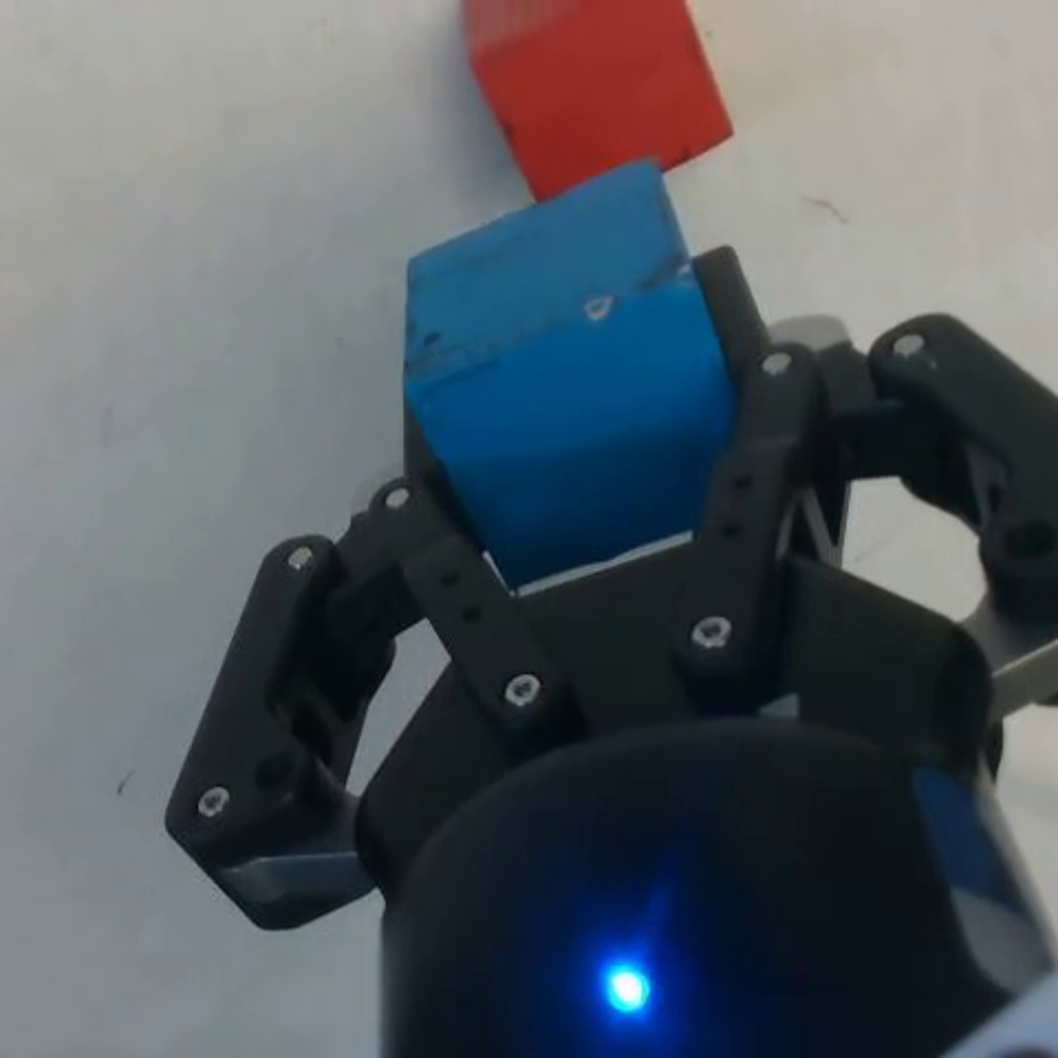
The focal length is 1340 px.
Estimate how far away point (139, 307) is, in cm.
40.9
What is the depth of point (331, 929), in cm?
60.1
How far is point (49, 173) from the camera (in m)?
0.382
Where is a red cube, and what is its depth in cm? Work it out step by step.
Location: (600, 87)
Endpoints: (490, 103), (704, 52)
Size in the image = √((704 − 490)² + (103 − 52)²) = 220 px
Real size ≈ 5.0 cm
Depth = focal length × real size ÷ size in the image = 1340 × 5.0 ÷ 220 = 30.5 cm
